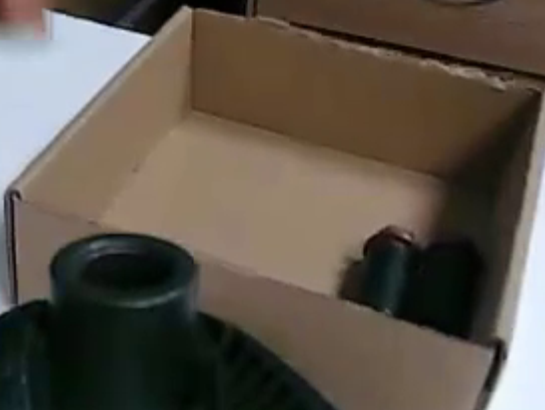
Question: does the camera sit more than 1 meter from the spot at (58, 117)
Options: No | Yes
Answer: No

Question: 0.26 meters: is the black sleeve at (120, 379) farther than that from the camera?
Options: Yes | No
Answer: No

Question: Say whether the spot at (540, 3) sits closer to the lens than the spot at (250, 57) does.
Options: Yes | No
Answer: No

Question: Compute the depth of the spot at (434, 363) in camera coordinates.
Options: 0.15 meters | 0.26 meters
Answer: 0.26 meters

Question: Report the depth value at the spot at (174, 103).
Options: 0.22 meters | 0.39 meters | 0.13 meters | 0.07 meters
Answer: 0.39 meters

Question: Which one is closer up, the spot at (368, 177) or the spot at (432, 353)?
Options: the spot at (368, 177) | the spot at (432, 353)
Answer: the spot at (432, 353)

